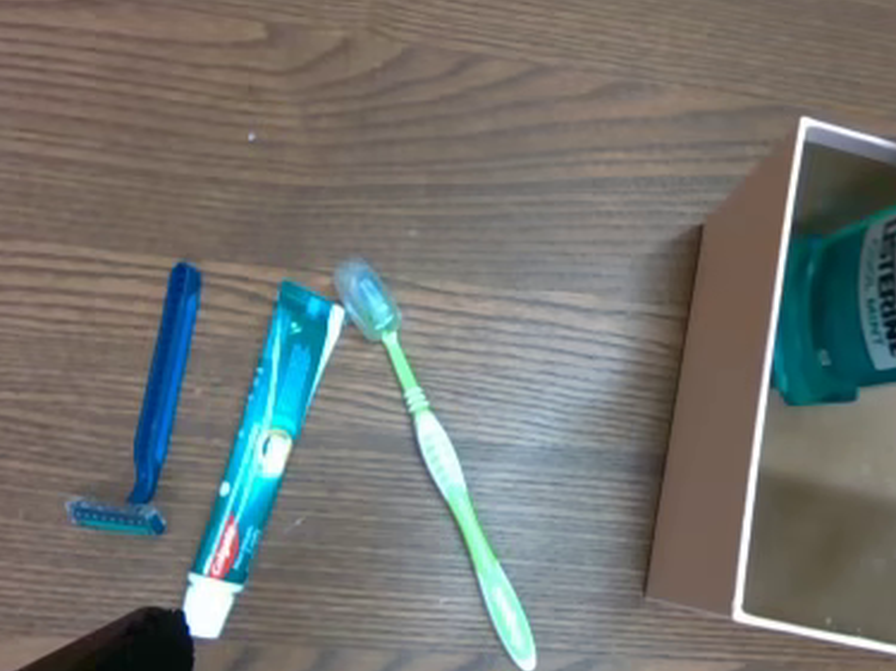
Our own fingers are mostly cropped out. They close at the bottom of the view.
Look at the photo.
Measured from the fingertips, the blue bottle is 22.7 cm away.
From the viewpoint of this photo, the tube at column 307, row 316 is 32.8 cm away.
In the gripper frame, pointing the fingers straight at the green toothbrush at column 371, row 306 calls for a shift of 7.8 cm to the left and 4.4 cm down.
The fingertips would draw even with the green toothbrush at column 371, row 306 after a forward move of 23.6 cm.
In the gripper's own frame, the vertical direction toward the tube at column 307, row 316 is down.
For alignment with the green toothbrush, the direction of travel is left.
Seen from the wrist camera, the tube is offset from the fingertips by 10.5 cm to the left.
